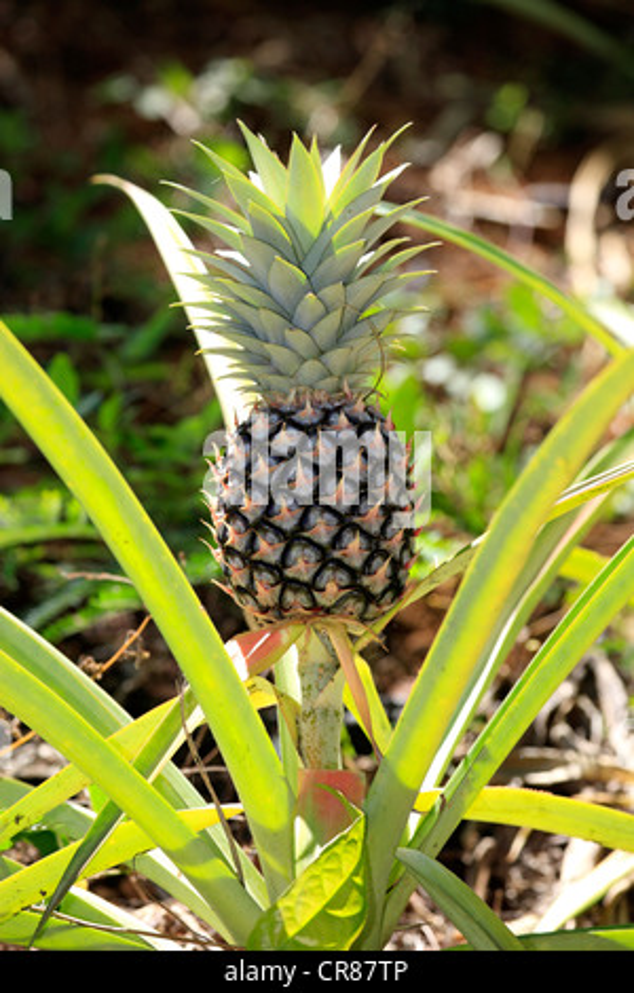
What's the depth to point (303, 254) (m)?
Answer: Roughly 0.866 m from the viewpoint.
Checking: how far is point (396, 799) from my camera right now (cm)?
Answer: Depth: 78.2 cm.
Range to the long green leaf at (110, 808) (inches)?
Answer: The camera is 30.3 in from the long green leaf at (110, 808).
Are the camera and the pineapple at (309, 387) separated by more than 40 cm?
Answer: Yes
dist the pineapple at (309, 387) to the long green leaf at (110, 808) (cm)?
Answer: 25.3 cm
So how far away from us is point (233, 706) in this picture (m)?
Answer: 0.764 m or so.
